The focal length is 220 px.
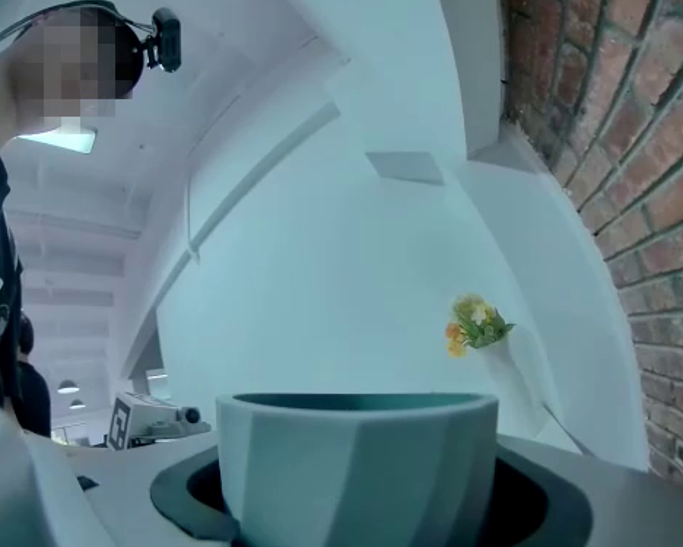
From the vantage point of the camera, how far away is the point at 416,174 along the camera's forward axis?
65.9 cm

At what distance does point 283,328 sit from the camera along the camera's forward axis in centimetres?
88.9

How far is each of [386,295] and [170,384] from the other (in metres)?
2.050

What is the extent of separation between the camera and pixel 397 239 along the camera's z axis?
2.304 ft

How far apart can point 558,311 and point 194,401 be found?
1953 mm

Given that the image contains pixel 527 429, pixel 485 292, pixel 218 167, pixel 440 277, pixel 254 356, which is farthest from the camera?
pixel 218 167

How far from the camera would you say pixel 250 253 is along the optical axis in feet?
3.556

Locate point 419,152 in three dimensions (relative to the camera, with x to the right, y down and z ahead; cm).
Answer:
(20.3, -33.6, 55.6)

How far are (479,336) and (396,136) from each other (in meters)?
0.581

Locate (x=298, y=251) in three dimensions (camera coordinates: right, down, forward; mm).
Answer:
(-177, -92, 913)

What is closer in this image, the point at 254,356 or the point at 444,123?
the point at 444,123

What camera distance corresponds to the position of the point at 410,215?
69.4 cm

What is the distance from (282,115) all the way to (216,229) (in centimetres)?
76.1

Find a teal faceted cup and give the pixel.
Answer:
(358,506)

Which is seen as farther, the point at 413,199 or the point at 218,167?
the point at 218,167

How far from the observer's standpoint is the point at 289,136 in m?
1.025

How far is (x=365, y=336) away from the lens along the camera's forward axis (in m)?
0.700

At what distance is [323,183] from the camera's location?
2.993ft
